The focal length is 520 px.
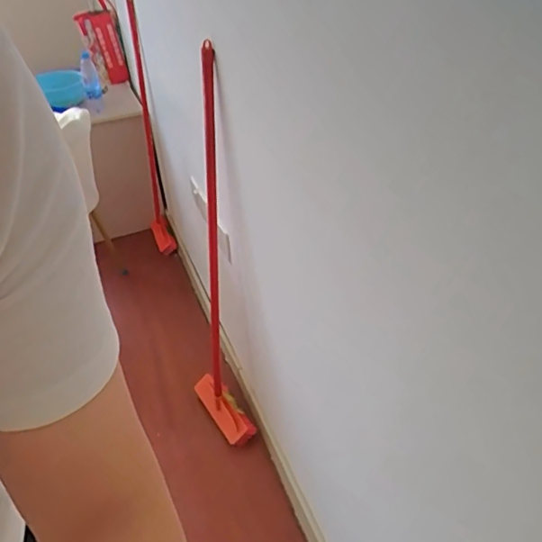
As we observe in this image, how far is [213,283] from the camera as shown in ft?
4.24

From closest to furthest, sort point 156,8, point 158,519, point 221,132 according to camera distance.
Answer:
point 158,519 → point 221,132 → point 156,8

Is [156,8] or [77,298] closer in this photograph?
[77,298]

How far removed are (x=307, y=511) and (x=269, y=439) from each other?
0.24 metres

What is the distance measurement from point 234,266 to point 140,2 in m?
1.00

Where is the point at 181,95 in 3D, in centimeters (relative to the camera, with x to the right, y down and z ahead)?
(-28.8, -56.3, 166.0)

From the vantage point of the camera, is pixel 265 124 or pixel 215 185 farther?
pixel 215 185

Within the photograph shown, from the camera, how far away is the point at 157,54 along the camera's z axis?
171.7 cm

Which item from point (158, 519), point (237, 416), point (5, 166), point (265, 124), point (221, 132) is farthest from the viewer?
point (237, 416)

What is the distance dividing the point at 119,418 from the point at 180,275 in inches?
72.61

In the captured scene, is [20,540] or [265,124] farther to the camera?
[265,124]

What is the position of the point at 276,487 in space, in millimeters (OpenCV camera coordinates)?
(15, 566, 1348)

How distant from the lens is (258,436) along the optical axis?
145.3cm

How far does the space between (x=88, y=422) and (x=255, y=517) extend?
1155 mm

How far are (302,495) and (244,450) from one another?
10.34 inches

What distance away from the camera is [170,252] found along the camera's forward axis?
2.28 meters

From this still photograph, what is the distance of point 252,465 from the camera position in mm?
1407

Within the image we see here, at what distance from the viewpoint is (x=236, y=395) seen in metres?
1.59

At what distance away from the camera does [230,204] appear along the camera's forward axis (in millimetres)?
1174

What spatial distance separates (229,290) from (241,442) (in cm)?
42.9

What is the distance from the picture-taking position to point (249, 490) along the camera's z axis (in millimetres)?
1366

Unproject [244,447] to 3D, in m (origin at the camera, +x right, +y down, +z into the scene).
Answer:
(-0.074, 0.492, 1.443)

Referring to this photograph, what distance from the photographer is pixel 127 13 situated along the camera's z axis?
1783 millimetres
